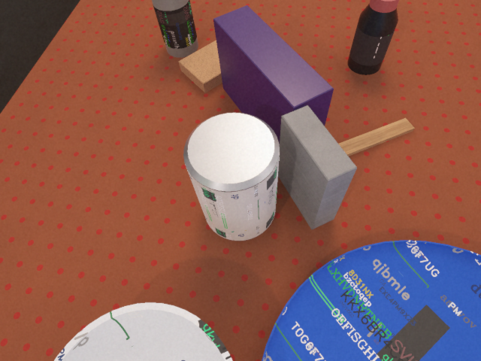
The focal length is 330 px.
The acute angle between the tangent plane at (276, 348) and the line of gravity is 63 deg.
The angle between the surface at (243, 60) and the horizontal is 90 deg.
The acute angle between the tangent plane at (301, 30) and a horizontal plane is 0 deg.
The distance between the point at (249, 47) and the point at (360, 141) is 16.1 cm.
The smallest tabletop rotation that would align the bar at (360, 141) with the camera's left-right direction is 22 deg.
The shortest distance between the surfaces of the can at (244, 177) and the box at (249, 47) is 3.2 cm.
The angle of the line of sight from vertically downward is 31 deg.
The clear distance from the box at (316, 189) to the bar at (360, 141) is 3.5 cm.
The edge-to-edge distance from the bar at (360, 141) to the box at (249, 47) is 0.7 cm.
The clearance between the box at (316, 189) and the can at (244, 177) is 1.7 cm.
